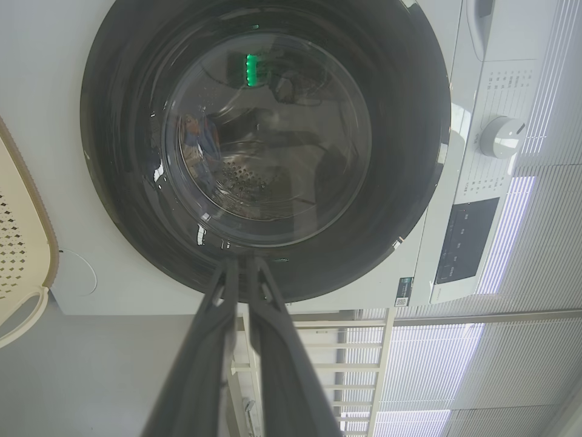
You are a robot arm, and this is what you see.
**Question:** Scanning this image left to right, as in English, would you reach the knob before or after the centre?
**Answer:** After.

**Question:** Once the photo is flipped top to bottom, which side of the frame holds the knob, right or left?
**Answer:** Right.

